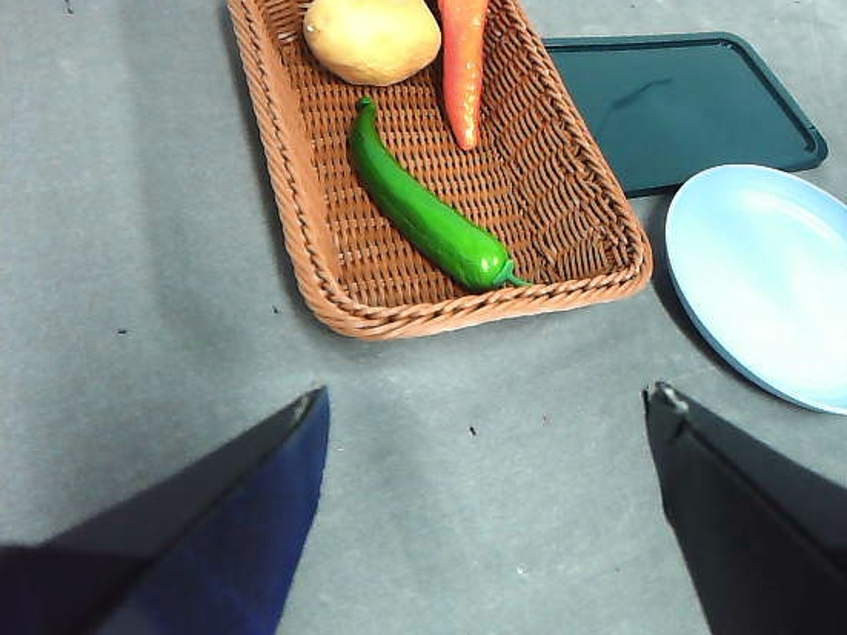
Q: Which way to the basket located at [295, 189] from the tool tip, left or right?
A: Compared with the jaws, the basket is off to the left.
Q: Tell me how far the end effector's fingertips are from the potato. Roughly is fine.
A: The straight-line distance between the gripper tips and the potato is 34 centimetres.
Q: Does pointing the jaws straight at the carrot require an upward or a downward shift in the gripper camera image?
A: Judging by the wrist camera, the tool tip reaches alignment with the carrot by moving up.
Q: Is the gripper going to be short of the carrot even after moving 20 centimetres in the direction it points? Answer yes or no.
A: yes
